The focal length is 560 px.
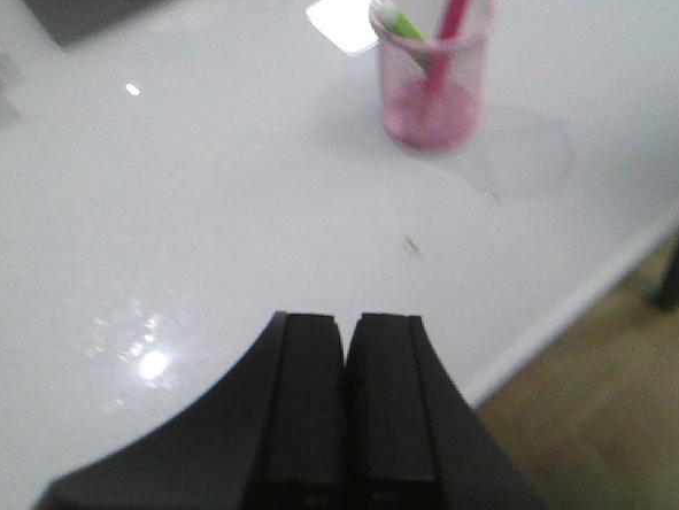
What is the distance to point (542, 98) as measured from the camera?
45.8cm

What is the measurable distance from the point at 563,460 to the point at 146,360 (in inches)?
34.89

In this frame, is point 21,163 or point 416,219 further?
point 21,163

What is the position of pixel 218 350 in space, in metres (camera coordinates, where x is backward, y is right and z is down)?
(-0.367, -0.077, 0.061)

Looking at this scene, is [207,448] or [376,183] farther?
[376,183]

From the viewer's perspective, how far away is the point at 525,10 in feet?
1.706

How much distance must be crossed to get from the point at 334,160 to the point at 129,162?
0.172 metres

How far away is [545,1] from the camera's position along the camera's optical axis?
524 millimetres

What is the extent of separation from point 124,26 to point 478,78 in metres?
0.377

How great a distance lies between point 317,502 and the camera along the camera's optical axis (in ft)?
0.242

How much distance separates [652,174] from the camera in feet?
1.332

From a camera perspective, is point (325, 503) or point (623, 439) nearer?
point (325, 503)

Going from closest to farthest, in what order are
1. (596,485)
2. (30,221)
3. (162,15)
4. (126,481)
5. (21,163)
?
1. (126,481)
2. (30,221)
3. (21,163)
4. (162,15)
5. (596,485)

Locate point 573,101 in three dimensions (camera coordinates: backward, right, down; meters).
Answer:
(-0.452, 0.190, -0.125)

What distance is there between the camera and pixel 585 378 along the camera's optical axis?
1093mm

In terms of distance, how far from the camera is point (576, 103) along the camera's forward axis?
0.451 meters

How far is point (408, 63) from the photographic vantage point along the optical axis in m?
0.372

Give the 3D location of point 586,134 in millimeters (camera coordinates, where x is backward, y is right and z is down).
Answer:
(-432, 191, -93)

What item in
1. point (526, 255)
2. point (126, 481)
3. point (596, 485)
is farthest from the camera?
point (596, 485)

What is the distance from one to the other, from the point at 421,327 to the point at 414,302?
263mm

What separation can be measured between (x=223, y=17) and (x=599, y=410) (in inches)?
36.97

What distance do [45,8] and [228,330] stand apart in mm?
441

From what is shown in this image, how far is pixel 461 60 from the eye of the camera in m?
0.367
